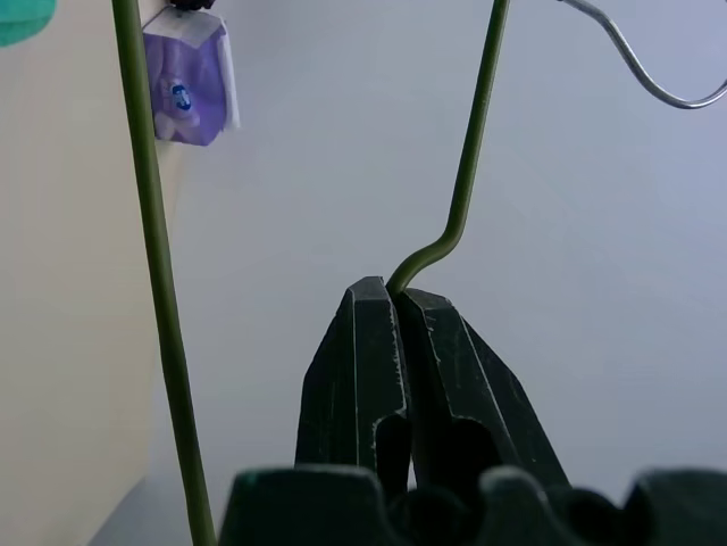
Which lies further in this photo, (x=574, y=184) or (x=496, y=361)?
(x=574, y=184)

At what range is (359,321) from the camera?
0.073 meters

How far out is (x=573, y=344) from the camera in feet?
1.966

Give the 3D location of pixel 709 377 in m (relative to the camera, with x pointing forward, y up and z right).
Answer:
(0.619, -0.148, 0.487)

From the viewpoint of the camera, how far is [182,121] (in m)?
0.494

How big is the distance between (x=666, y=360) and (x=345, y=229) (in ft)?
1.580

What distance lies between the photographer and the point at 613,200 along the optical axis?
0.593 meters

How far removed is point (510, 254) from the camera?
58.7cm

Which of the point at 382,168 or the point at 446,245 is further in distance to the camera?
the point at 382,168

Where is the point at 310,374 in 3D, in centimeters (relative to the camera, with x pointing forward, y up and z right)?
(7.0, -1.6, -0.8)

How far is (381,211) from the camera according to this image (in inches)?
25.75

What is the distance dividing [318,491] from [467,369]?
0.029 meters

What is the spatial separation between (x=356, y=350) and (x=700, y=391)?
74.4 cm

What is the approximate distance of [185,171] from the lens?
62.4 cm

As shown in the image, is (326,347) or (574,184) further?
(574,184)

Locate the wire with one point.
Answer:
[466,171]

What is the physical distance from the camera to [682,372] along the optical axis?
615 millimetres

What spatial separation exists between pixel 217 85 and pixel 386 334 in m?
0.510
